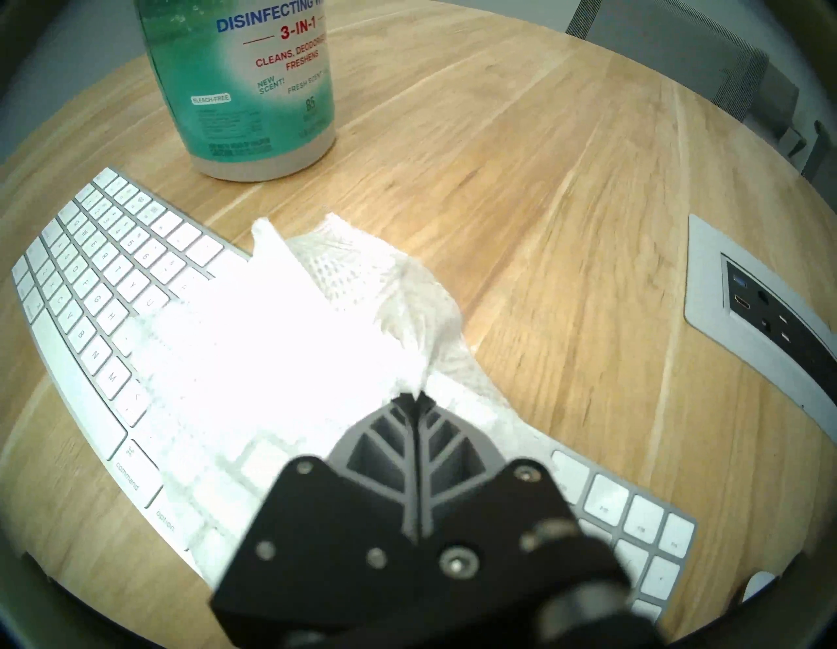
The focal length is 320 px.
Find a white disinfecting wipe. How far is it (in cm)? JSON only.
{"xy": [257, 370], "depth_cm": 12.8}
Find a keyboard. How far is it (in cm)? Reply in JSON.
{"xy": [120, 253], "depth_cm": 15.4}
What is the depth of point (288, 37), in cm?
13.7
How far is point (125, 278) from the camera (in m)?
0.146
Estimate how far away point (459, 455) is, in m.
0.083
